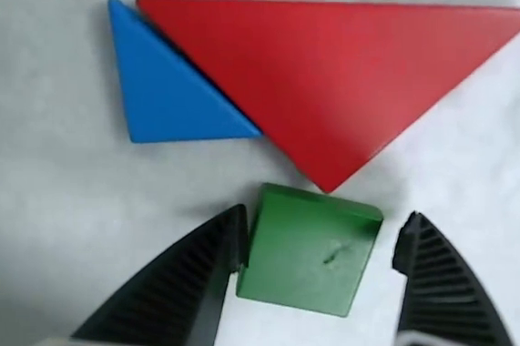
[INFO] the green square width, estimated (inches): 1.4
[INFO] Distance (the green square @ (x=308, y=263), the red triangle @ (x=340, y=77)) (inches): 2.1
